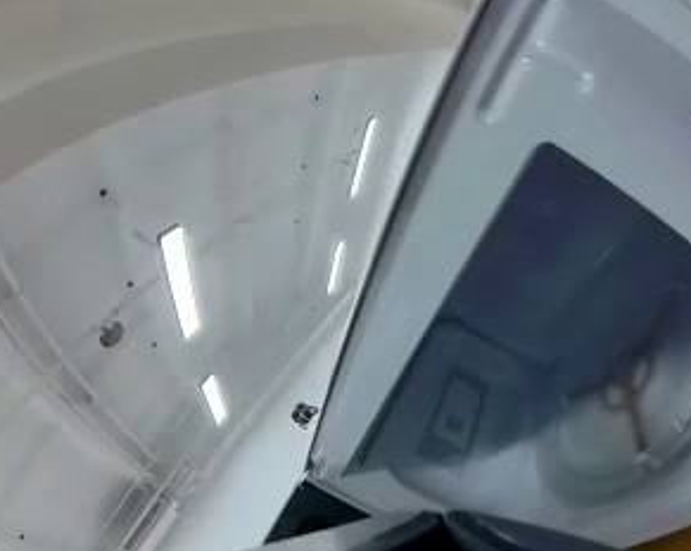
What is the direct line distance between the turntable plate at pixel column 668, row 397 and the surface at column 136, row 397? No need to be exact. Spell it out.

four thousand four hundred sixty-one millimetres

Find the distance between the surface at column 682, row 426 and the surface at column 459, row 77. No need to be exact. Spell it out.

two hundred fifty-two millimetres

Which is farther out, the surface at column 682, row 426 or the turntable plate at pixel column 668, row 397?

the turntable plate at pixel column 668, row 397

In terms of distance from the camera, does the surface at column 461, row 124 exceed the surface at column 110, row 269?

no

